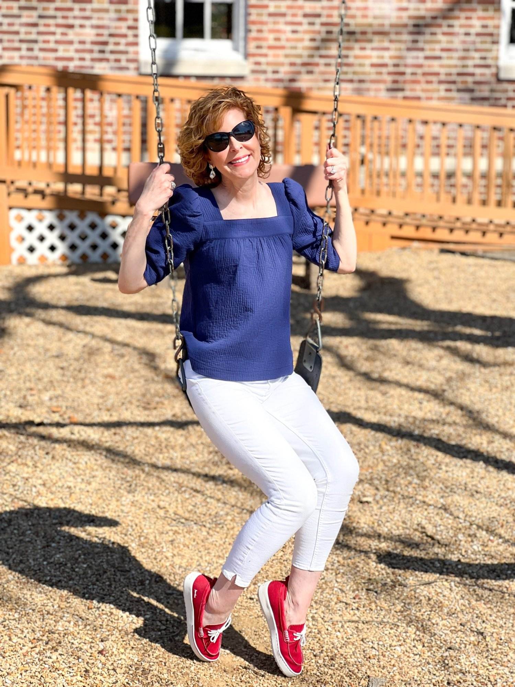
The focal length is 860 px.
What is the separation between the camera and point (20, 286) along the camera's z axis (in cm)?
741

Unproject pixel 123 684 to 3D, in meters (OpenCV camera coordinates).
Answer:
(-0.42, 1.06, 2.70)

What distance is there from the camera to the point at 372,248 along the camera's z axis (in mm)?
8883

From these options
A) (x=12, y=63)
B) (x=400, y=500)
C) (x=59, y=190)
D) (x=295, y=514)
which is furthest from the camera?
(x=12, y=63)

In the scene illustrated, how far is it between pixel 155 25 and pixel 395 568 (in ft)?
27.2

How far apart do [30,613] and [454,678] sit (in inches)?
58.0

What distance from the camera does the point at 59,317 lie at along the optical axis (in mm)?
6617

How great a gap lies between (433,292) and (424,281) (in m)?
0.35

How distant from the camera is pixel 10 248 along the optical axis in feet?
27.0

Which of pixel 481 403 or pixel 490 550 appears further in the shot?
pixel 481 403

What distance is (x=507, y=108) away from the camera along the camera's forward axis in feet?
32.2

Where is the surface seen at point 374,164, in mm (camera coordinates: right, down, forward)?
(1132, -1732, 8344)

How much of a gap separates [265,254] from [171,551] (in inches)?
59.7

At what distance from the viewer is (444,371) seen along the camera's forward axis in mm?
5781

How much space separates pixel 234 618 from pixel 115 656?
49cm

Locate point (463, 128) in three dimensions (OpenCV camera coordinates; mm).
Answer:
(2380, -2480, 9992)

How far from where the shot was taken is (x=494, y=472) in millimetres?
4398

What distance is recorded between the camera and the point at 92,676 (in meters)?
2.73

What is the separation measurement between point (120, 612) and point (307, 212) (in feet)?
5.15

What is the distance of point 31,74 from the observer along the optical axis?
7922 mm

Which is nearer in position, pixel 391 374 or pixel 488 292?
pixel 391 374

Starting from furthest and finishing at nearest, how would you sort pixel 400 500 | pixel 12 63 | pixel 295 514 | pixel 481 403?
pixel 12 63
pixel 481 403
pixel 400 500
pixel 295 514

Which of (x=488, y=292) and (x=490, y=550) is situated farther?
(x=488, y=292)
